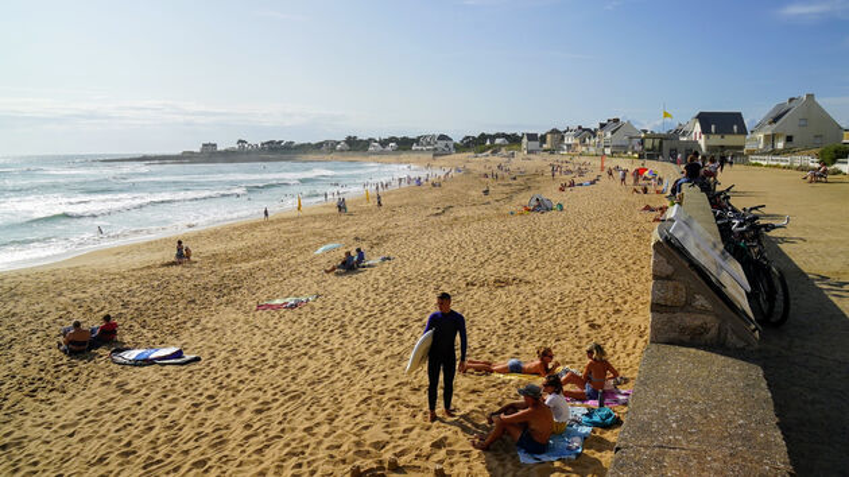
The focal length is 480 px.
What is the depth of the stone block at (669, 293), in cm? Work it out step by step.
Endpoints: (651, 293), (687, 294)
Physical size ≈ 31.7 cm
Size in the image = sqrt((687 - 651)^2 + (294 - 293)^2) = 36 px
Depth = focal length * physical size / size in the image = 480 * 31.7 / 36 = 422.7 cm
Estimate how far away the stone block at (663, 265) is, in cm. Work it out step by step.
Endpoints: (658, 253), (658, 276)
Physical size ≈ 20.3 cm
Size in the image = 276 - 253 = 23 px
Depth = focal length * physical size / size in the image = 480 * 20.3 / 23 = 423.7 cm
